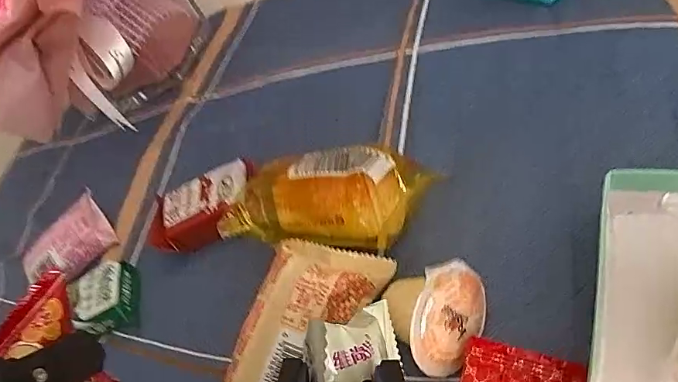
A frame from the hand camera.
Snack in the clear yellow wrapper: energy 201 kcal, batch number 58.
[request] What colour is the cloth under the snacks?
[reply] Dark blue
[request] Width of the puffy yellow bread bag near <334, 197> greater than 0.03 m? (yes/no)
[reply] Yes.
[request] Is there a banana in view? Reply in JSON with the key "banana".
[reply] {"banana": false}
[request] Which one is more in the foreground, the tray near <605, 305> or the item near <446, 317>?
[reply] The tray.
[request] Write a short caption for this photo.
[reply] Assorted wrapped snacks lie scattered on a blue cloth with crossing stripes.
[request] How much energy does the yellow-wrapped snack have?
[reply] The snack in the yellow wrapper has 201 kcal.
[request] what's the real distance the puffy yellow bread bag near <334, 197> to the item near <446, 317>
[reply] About 0.080 m.
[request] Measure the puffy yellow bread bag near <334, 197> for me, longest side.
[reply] About 0.096 m.
